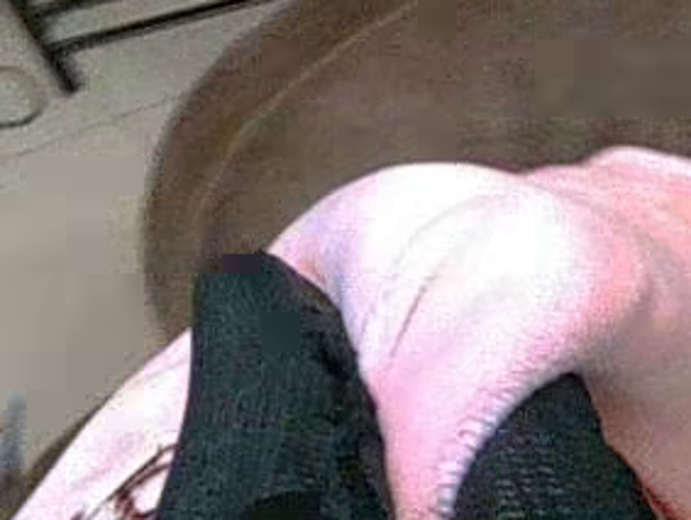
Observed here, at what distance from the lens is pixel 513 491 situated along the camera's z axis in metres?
0.063

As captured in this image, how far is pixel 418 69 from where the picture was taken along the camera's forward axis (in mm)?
564

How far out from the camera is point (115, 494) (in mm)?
103

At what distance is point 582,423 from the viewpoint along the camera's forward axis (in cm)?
6.7

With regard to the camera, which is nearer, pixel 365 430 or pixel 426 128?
pixel 365 430

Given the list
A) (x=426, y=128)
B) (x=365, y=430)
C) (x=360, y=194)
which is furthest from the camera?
(x=426, y=128)

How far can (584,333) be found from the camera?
0.070 m

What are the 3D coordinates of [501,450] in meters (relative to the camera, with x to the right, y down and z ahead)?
(0.010, 0.012, 0.065)

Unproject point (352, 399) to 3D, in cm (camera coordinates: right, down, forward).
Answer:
(0.1, 1.0, 6.9)

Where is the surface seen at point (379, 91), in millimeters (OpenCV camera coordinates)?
(20, -96, 566)

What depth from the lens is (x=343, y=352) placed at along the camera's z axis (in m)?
0.073

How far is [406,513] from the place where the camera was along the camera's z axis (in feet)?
0.215

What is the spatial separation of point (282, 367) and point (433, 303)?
1.2cm

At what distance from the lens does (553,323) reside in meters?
0.069

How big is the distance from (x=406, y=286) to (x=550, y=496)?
0.020 meters

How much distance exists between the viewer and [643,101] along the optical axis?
0.549 metres

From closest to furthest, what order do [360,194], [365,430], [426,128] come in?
[365,430], [360,194], [426,128]

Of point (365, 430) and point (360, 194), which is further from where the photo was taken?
point (360, 194)

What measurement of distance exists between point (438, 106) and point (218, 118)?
0.130 meters

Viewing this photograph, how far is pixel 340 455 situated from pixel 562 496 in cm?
1.4

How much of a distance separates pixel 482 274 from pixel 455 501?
0.017m

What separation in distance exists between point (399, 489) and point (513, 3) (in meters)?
0.527
